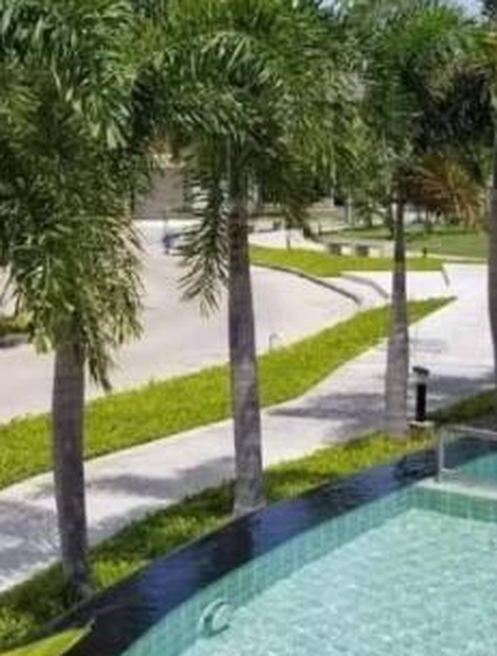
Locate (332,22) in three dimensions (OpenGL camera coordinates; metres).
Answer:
(0.82, 2.95, -11.85)

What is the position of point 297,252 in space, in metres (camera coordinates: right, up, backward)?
(1.80, 2.76, -45.57)

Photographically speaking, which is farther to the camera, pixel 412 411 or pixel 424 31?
pixel 412 411

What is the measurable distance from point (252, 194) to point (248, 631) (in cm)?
487

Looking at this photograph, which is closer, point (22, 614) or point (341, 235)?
point (22, 614)

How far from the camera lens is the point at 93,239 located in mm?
8170

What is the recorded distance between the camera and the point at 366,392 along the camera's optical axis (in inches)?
739

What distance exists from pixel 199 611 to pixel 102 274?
2332 millimetres

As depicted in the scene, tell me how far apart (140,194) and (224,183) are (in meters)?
1.27

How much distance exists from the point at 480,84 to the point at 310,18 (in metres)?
3.85

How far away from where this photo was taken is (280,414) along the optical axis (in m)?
17.3

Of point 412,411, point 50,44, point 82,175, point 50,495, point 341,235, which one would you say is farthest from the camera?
point 341,235

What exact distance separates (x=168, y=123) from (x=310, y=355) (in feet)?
43.1

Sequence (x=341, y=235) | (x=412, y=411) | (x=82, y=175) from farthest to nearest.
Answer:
1. (x=341, y=235)
2. (x=412, y=411)
3. (x=82, y=175)

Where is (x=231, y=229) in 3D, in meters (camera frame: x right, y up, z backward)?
(-0.16, 0.92, -11.52)

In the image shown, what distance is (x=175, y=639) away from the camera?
7412mm

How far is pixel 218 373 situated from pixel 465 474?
1068 centimetres

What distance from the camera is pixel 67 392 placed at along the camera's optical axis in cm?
941

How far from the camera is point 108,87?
6998mm

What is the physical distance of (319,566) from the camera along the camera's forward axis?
29.9 feet

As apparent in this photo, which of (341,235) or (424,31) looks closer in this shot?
(424,31)

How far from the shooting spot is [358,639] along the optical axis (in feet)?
25.6

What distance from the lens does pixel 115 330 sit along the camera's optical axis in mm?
9481
